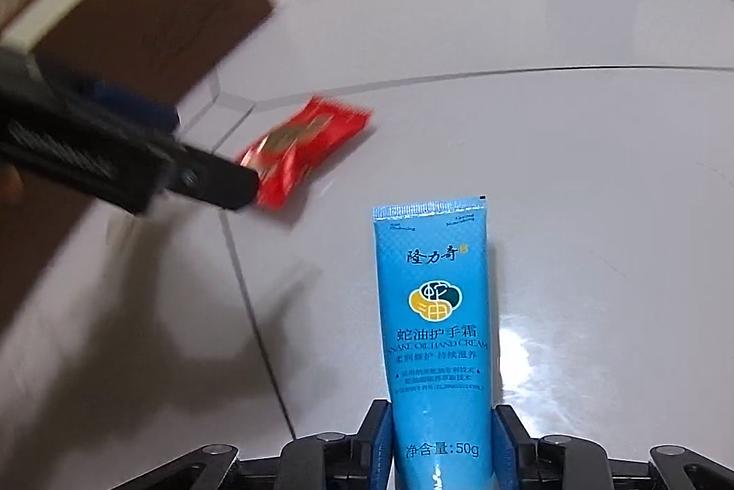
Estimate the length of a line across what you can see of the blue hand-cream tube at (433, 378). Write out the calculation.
Real size: about 2.8 cm
Edge pixels: (387, 380), (490, 377)
Size in pixels = sqrt((490 - 387)^2 + (380 - 377)^2) = 103 px
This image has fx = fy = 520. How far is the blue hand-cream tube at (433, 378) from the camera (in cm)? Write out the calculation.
Depth = focal length * real size / size in pixels = 520 * 2.8 / 103 = 14.1 cm
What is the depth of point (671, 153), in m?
0.23
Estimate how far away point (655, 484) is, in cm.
8.3
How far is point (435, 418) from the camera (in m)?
0.14
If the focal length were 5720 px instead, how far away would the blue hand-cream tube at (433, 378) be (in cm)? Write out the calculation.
Depth = focal length * real size / size in pixels = 5720 * 2.8 / 103 = 155.5 cm
